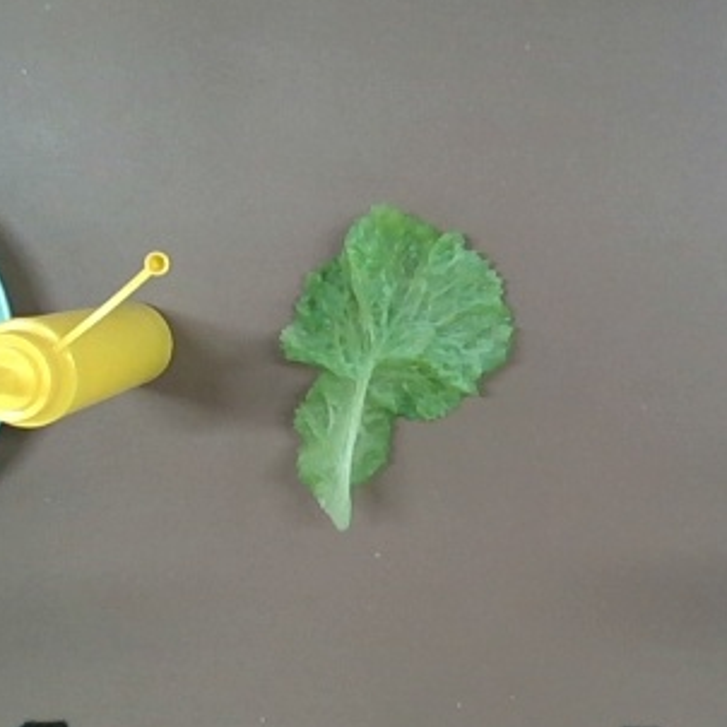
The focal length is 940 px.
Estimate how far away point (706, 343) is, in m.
0.522
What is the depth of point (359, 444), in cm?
52.1
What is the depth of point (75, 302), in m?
0.535
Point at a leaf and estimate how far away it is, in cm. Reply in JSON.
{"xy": [391, 347], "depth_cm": 51.0}
